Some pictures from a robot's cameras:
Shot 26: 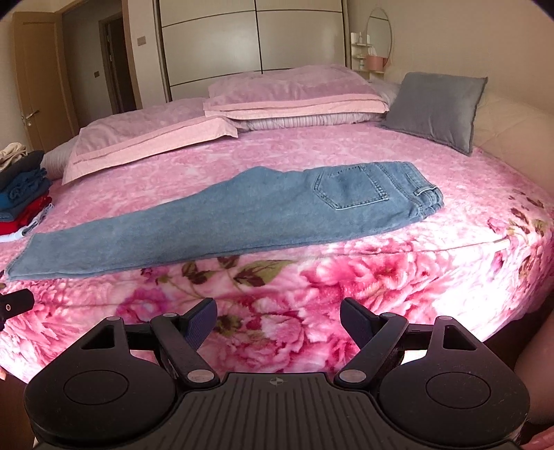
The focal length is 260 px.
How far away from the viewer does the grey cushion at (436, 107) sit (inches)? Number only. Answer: 31.3
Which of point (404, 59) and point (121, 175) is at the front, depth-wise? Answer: point (121, 175)
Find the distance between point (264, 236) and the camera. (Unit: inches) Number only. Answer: 16.5
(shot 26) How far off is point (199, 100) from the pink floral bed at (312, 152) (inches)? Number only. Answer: 24.0
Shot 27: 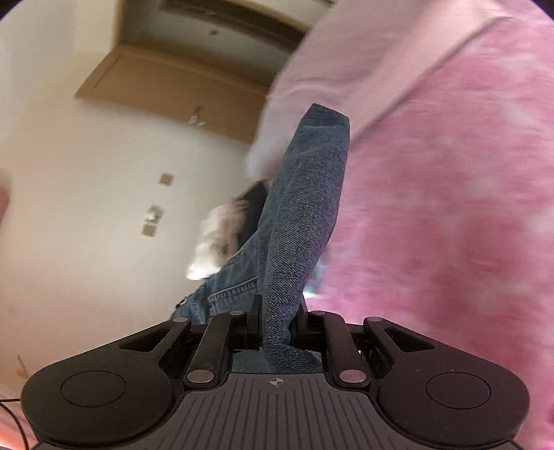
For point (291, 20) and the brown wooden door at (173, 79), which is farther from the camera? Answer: brown wooden door at (173, 79)
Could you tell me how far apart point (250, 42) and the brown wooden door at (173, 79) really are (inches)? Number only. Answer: 55.2
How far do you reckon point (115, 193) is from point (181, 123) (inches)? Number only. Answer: 29.3
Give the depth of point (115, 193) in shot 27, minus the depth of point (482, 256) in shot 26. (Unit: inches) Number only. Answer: 46.0
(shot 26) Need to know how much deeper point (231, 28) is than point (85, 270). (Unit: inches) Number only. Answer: 53.3
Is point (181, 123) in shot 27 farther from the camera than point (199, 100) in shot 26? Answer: Yes.
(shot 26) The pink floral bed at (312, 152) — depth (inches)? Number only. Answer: 31.0
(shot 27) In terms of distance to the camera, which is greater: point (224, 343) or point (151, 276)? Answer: point (151, 276)
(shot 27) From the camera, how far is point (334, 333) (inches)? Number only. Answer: 3.3
